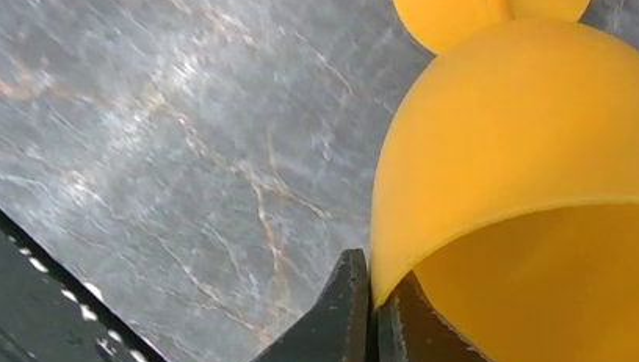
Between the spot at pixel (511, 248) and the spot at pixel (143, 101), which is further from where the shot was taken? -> When the spot at pixel (143, 101) and the spot at pixel (511, 248) are compared by camera distance, the farther is the spot at pixel (143, 101).
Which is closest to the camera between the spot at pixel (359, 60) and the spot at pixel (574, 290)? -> Of the spot at pixel (359, 60) and the spot at pixel (574, 290), the lower depth value goes to the spot at pixel (574, 290).
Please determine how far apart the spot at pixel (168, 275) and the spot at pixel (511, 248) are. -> Going straight from the spot at pixel (168, 275) to the spot at pixel (511, 248) covers 20.1 cm.
